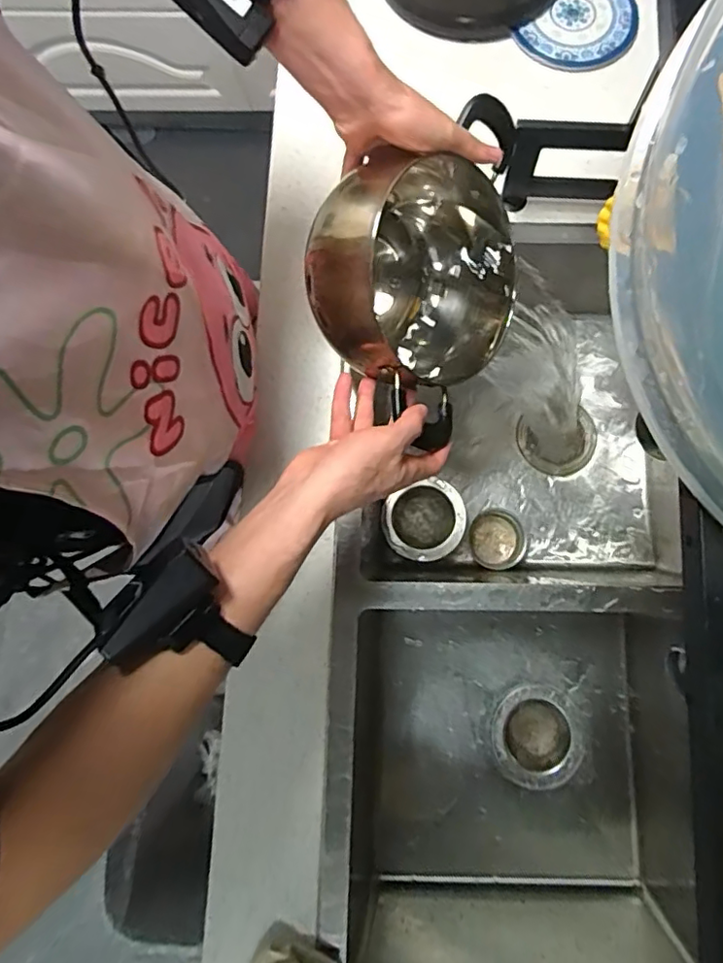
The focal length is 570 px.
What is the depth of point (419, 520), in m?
0.74
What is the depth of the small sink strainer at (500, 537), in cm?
76.2
